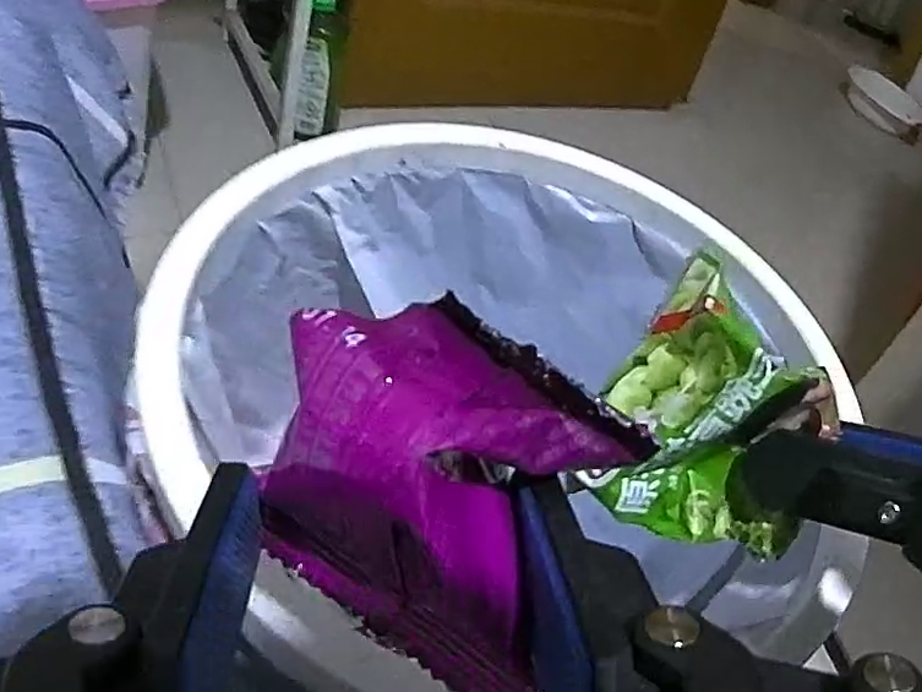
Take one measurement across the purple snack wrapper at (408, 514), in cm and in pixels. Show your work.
Real span: about 4.7 cm
Edges: (343, 604), (530, 350)
Apparent span = sqrt((530 - 343)^2 + (604 - 350)^2) = 315 px
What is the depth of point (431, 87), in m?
1.280
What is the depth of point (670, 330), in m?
0.166
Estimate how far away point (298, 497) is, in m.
0.105
